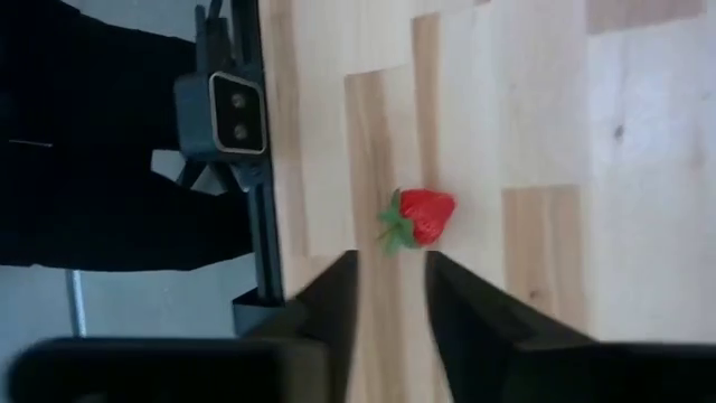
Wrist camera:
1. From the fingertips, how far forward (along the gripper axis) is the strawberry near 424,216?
7.7 cm
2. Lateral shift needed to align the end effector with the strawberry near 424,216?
right by 2.3 cm
